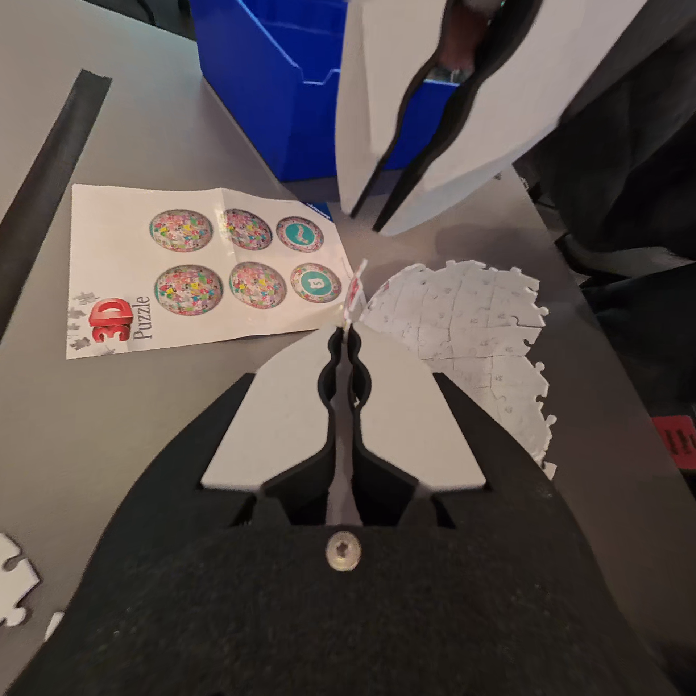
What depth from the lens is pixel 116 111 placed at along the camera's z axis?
0.271 metres

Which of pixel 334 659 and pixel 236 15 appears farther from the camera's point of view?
pixel 236 15

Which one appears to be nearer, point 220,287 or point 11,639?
point 11,639

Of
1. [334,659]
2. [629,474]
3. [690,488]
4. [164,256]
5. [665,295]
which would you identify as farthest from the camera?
[665,295]

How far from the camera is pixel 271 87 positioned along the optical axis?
0.243 m

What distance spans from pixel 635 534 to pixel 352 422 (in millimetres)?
276

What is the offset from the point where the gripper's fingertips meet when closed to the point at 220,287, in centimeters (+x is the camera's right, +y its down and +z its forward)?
(-9.7, -3.7, 8.3)

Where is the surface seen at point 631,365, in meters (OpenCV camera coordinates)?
(0.355, 0.022, 0.366)

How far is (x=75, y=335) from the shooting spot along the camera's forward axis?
0.180 m

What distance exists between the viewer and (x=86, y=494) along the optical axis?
0.150m

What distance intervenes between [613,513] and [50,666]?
0.368 meters

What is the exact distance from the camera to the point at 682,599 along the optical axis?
244 mm

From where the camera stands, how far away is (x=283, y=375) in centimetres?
9.4

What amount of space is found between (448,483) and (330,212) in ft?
0.994

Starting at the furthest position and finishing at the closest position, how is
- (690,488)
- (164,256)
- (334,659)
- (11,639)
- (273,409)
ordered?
(690,488)
(164,256)
(11,639)
(273,409)
(334,659)

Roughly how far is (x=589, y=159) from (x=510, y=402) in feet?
0.639

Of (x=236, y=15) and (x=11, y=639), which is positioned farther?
(x=236, y=15)

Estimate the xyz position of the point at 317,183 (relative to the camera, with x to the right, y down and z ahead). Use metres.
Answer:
(-0.034, -0.181, 0.323)

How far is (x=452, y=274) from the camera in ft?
0.674

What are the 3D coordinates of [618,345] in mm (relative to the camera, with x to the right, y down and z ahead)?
(351, -3, 379)

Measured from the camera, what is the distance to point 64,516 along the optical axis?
0.472 feet

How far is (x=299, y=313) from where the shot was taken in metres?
0.241

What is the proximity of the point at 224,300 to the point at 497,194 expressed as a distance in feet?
1.503

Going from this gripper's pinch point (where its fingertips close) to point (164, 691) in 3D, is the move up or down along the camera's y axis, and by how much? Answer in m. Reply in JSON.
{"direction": "down", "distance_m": 0.052}

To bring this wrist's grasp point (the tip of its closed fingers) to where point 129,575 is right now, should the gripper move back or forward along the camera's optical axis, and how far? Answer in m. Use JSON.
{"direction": "back", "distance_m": 0.094}

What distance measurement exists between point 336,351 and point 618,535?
0.316 meters

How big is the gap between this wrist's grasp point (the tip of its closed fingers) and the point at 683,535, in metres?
0.392
